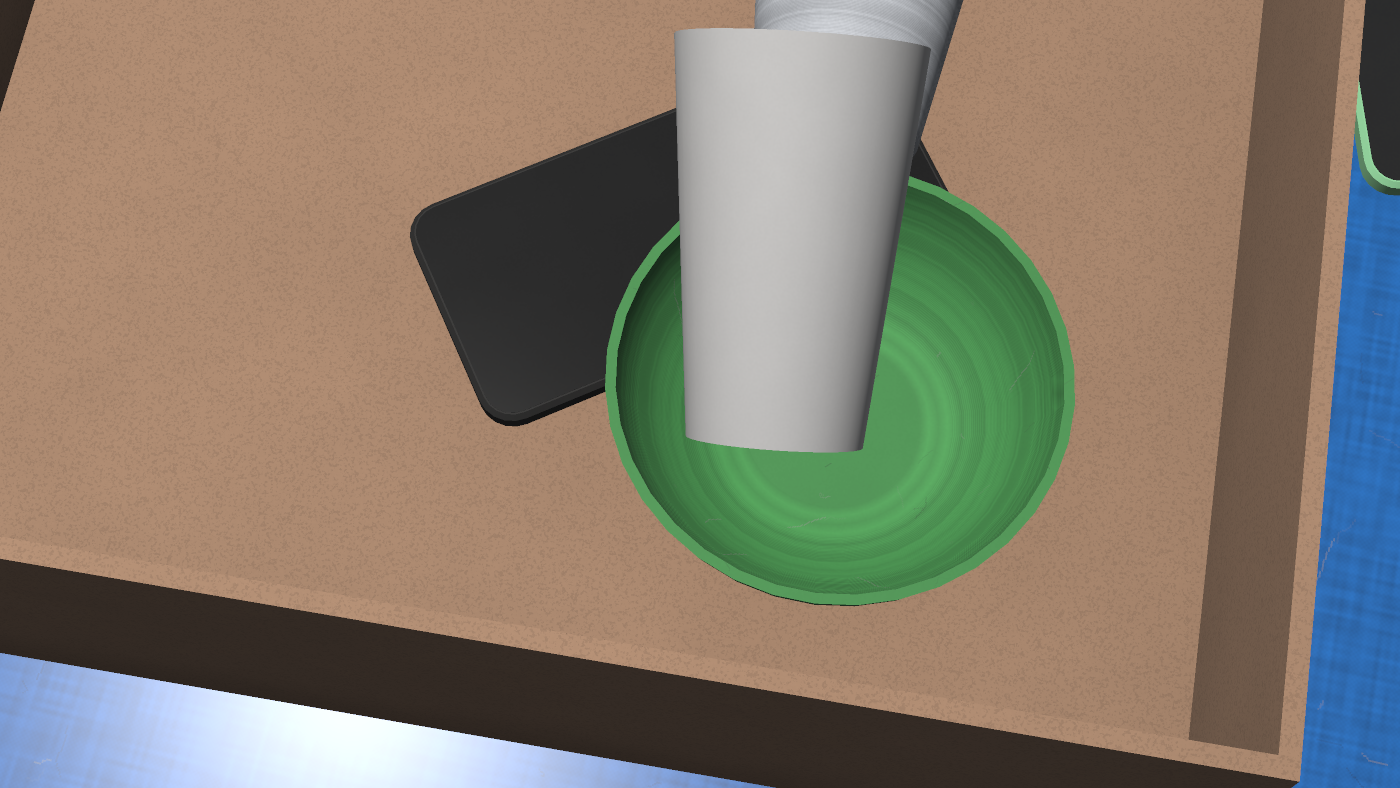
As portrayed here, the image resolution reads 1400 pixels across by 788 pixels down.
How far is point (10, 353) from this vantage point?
0.70 metres

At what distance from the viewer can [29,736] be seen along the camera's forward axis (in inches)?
26.01

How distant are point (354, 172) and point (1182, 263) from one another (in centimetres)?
25.9

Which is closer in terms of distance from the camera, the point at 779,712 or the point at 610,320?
the point at 779,712

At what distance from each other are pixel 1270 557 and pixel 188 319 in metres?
0.33

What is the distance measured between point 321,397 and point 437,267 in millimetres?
53

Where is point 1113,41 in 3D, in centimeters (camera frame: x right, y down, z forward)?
(13.2, -11.3, 73.6)

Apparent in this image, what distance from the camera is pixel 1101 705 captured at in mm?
662

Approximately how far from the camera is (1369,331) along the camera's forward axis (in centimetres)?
70.6

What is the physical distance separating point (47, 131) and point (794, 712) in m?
0.32

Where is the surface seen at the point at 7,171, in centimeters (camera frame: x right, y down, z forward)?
(-21.6, -6.9, 71.9)

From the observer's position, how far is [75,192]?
716mm

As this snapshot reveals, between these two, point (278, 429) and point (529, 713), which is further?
point (278, 429)

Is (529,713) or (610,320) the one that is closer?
(529,713)

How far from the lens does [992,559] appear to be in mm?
677

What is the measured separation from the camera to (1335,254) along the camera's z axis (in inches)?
22.98

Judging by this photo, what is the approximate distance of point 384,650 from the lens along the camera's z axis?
0.58m
